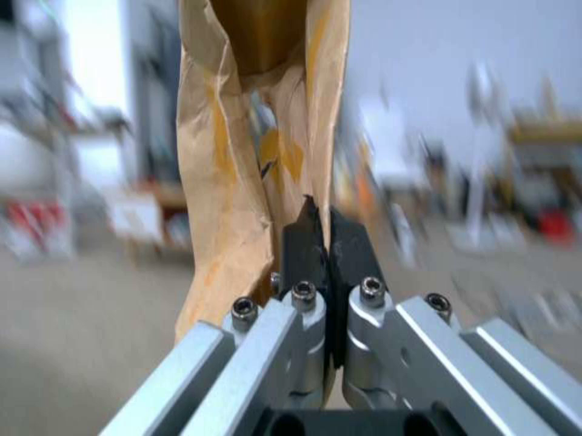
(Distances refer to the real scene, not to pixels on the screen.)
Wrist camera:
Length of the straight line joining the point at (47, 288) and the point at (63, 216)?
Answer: The 3D distance between the point at (47, 288) and the point at (63, 216) comes to 2.2 feet.
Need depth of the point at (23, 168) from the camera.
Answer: The image puts the point at (23, 168) at a depth of 7.3 feet.
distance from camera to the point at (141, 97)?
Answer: The point at (141, 97) sits 11.9 feet from the camera.
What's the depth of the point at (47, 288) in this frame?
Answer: The range from the camera to the point at (47, 288) is 5.3 feet.
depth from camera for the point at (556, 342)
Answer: By my estimate, the point at (556, 342) is 3.6 feet from the camera.
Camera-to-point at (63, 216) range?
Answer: From where the picture was taken, the point at (63, 216) is about 7.0 feet away.
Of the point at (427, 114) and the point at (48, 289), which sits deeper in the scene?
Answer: In terms of distance to the camera, between the point at (427, 114) and the point at (48, 289) the larger belongs to the point at (427, 114).
